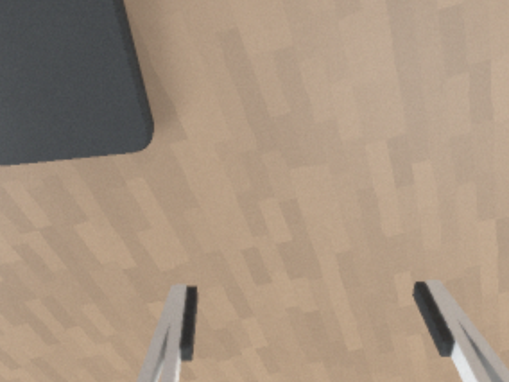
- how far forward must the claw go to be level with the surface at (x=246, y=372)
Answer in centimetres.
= 12.6
